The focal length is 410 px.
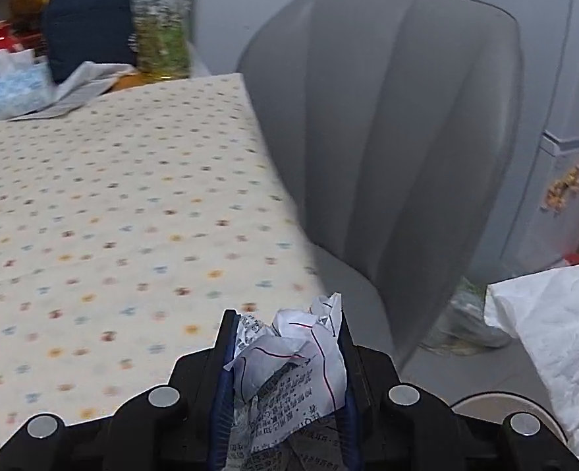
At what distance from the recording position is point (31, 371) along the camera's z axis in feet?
0.657

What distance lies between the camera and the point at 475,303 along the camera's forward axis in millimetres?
948

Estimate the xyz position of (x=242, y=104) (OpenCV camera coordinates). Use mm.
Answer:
(-63, -175, 522)

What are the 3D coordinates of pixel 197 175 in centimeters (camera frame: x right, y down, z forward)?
(-8.6, -5.6, 36.7)

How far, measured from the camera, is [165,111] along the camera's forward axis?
48.4 centimetres

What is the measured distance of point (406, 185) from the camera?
22.22 inches

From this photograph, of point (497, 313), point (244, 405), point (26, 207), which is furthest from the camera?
point (26, 207)

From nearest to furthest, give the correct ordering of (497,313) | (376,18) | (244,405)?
(244,405), (497,313), (376,18)

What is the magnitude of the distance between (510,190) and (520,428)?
3.554 feet

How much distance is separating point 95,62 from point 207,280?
53.7 centimetres

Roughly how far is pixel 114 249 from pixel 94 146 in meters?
0.190

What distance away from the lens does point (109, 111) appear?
19.48 inches

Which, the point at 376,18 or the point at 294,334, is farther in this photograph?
the point at 376,18

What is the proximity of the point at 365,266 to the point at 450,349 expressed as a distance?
550mm

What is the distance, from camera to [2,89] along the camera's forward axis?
1.555 feet

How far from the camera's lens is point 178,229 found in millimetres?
305

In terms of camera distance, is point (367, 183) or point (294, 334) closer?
point (294, 334)

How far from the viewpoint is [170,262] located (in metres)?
0.277

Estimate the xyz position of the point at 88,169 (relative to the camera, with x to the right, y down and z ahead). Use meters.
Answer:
(-0.208, -0.067, 0.379)

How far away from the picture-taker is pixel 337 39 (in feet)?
1.954

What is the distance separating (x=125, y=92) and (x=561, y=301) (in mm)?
569

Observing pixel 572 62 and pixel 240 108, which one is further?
pixel 572 62

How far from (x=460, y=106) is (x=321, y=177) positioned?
11.36 inches
